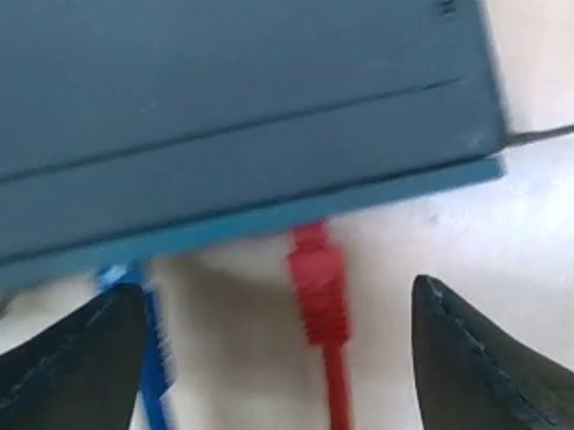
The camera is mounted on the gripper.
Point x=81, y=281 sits 19.2 cm from the camera.
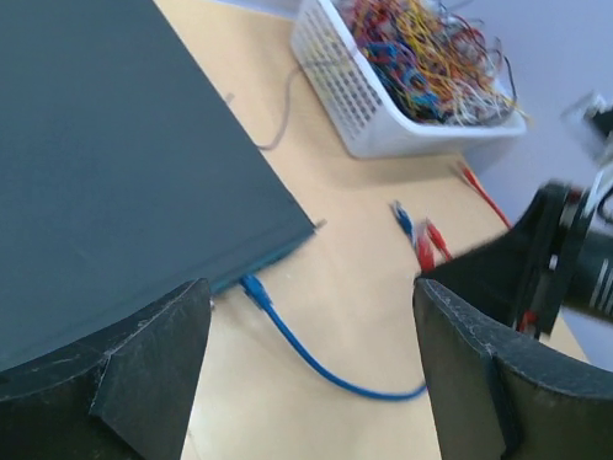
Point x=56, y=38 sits 37.2 cm from the camera.
